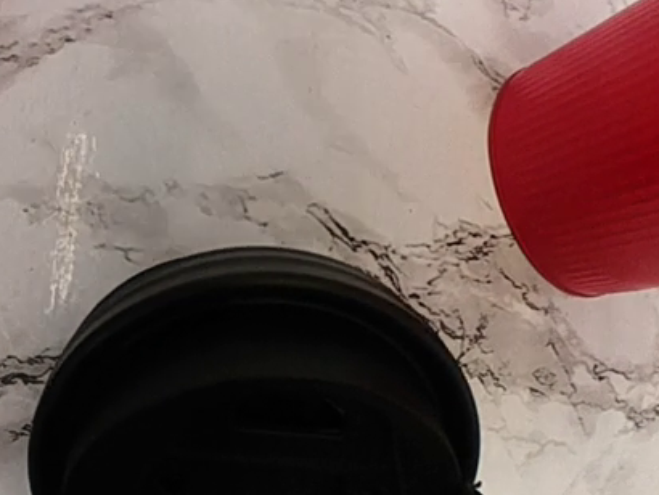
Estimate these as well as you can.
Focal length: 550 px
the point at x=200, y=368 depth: 8.4 centimetres
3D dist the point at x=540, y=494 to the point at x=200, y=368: 17.5 centimetres
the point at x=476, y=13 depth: 22.5 centimetres
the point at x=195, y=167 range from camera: 15.9 centimetres
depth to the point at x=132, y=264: 14.7 centimetres
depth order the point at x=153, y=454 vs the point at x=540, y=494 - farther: The point at x=540, y=494
